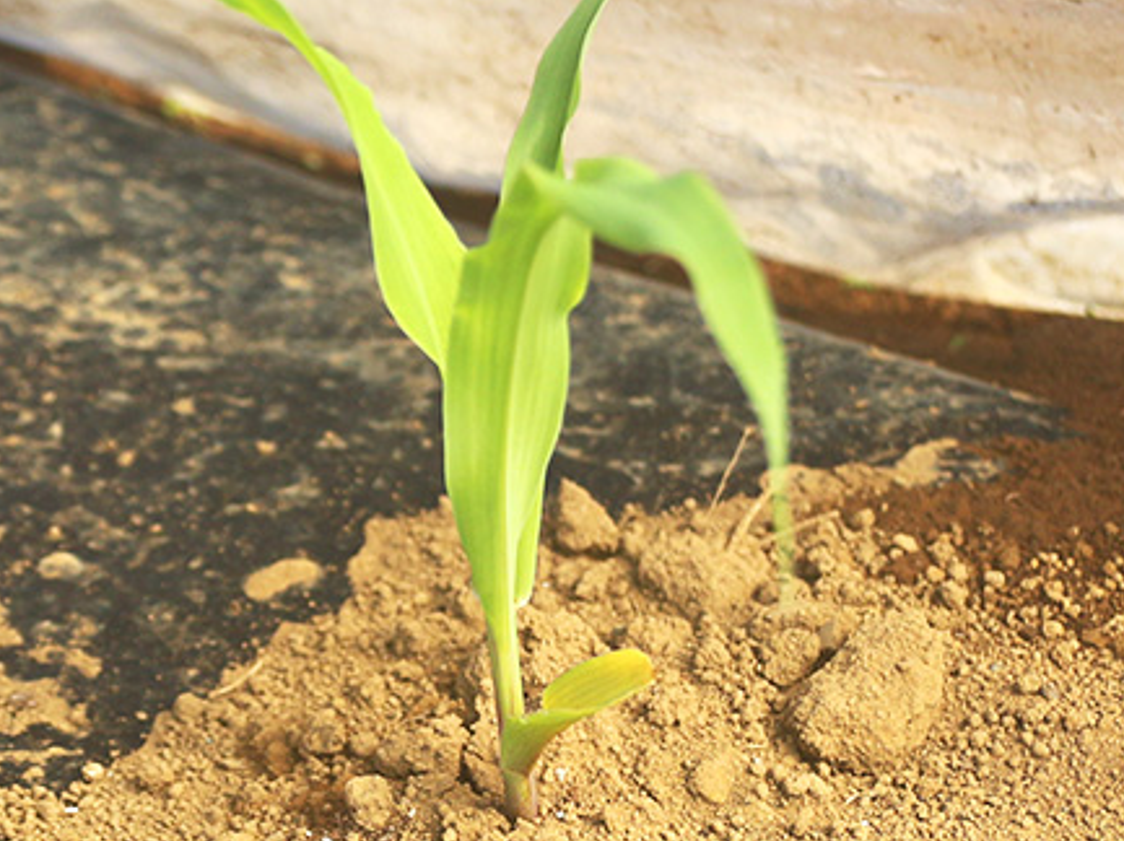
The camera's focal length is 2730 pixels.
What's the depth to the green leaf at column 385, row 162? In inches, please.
21.2 in.

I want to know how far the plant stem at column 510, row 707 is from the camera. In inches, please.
22.7 in.

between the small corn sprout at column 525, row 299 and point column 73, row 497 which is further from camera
Point column 73, row 497.

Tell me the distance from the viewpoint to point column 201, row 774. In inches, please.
24.6 in.

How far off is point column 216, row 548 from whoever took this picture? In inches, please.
27.6 in.

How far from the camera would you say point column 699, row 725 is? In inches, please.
23.9 in.

